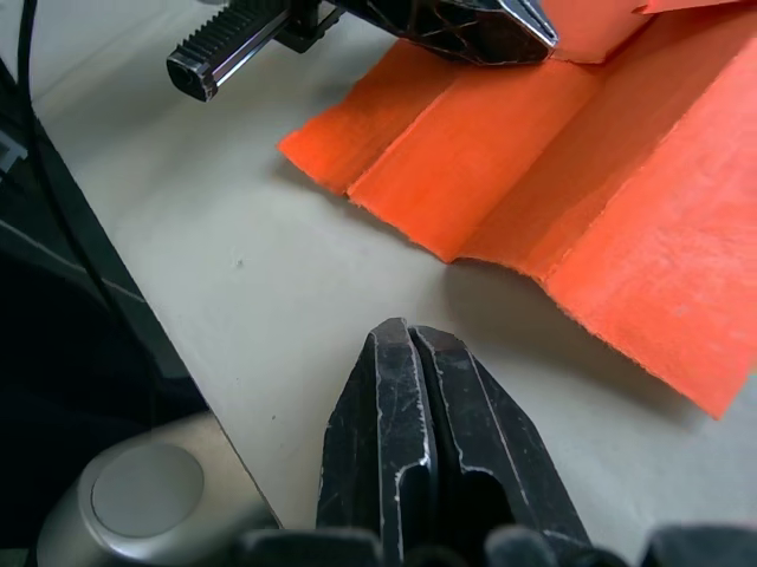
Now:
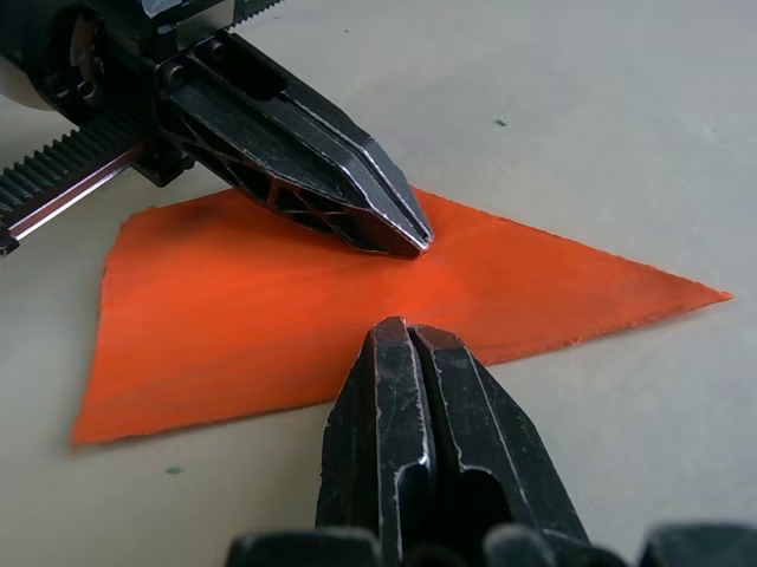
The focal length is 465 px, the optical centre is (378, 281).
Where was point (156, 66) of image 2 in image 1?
out of view
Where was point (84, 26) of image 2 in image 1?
out of view
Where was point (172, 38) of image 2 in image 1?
out of view
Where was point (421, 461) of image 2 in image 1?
on the gripper
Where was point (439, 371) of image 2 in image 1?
on the gripper
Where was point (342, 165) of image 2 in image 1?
out of view
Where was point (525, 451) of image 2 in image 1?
on the gripper
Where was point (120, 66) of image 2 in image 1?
out of view
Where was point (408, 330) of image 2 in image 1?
on the gripper
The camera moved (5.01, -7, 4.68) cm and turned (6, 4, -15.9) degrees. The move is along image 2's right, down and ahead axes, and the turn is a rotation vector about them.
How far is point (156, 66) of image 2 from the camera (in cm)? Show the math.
In image 1: out of view, so can't triangulate
Depth by eye ≈ 10.6 cm
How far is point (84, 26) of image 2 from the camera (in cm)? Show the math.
In image 1: out of view, so can't triangulate
Depth by eye ≈ 11.0 cm
